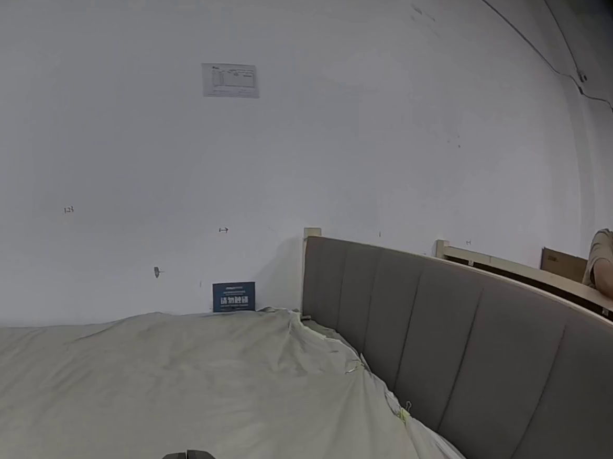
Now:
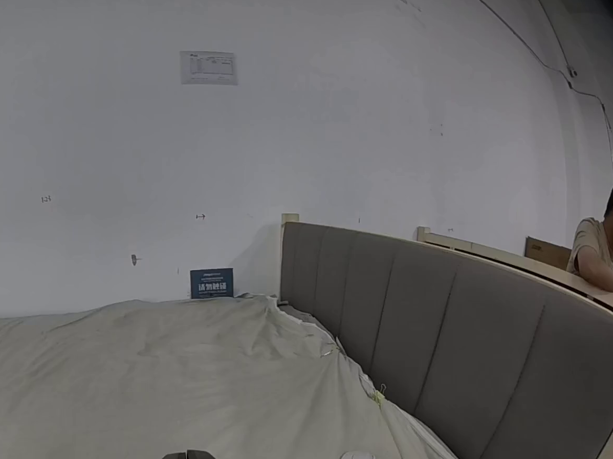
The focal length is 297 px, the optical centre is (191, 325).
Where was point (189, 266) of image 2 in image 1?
[211, 279]
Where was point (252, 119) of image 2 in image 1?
[275, 132]
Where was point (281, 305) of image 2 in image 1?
[304, 320]
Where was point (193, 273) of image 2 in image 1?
[215, 287]
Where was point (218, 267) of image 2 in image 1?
[240, 281]
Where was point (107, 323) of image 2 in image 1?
[130, 336]
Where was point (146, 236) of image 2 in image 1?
[169, 249]
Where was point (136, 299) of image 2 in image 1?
[158, 311]
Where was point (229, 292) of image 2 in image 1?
[251, 306]
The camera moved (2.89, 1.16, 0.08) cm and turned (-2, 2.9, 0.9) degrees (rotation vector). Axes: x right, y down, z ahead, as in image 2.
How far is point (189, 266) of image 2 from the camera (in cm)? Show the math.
Same point in image 1: (211, 279)
Lens distortion: small
With the camera's turn undone = (211, 279) rotated by (2, -2.9, -0.9) degrees = (195, 268)
Shift in x = 195 - 189 = 6 px, too small to triangulate
Estimated depth ≈ 119.9 cm
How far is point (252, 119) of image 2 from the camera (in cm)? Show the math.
Same point in image 1: (275, 132)
Lens distortion: too large to triangulate
Estimated depth ≈ 99.8 cm
